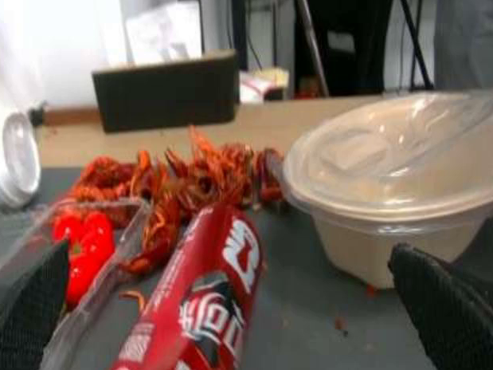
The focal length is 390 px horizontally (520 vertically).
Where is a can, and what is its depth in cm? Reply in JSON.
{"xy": [183, 354], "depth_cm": 17.0}
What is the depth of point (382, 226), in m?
0.205
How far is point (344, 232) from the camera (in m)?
0.242
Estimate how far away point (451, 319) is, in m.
0.091
